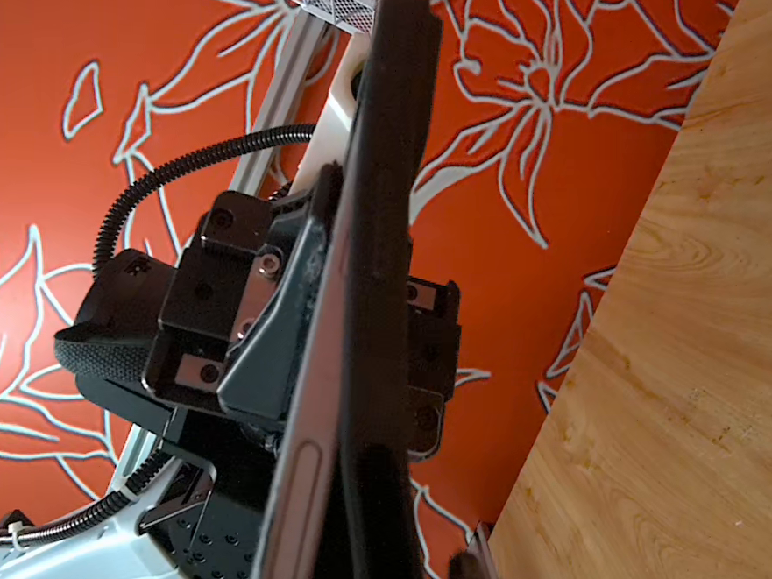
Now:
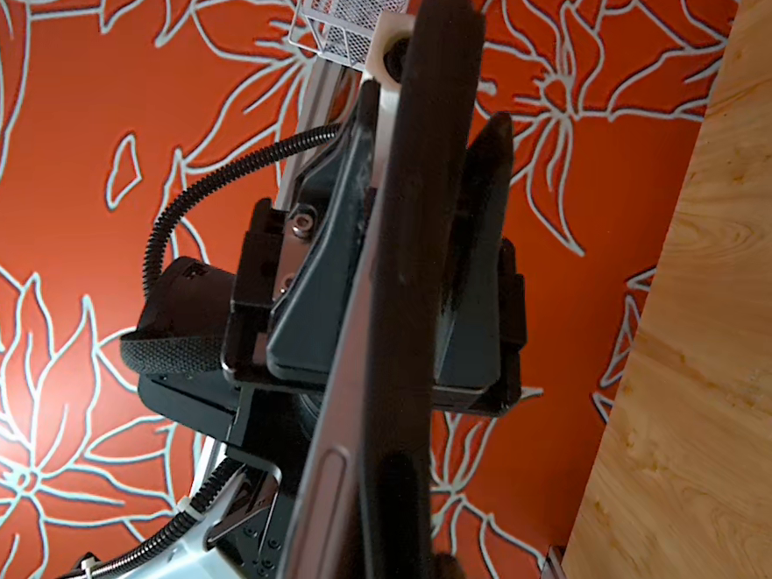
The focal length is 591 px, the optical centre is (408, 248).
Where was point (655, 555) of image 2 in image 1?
[577, 549]
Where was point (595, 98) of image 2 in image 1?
[577, 92]
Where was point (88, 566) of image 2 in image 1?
[15, 529]
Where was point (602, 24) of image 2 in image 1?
[594, 17]
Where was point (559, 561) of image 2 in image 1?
[486, 538]
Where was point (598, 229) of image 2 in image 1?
[564, 223]
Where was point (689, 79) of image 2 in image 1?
[671, 86]
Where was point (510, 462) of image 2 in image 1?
[450, 440]
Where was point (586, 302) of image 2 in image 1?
[543, 294]
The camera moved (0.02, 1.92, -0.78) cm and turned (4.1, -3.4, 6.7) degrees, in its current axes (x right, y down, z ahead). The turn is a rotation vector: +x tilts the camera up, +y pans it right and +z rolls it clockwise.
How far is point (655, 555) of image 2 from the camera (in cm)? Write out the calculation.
Same point in image 1: (577, 549)
Lens distortion: small, but non-square pixels can throw off triangulation
Depth ≈ 49.4 cm
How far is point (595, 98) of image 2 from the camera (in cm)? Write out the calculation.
Same point in image 1: (577, 92)
Lens distortion: small, but non-square pixels can throw off triangulation
Depth ≈ 70.7 cm
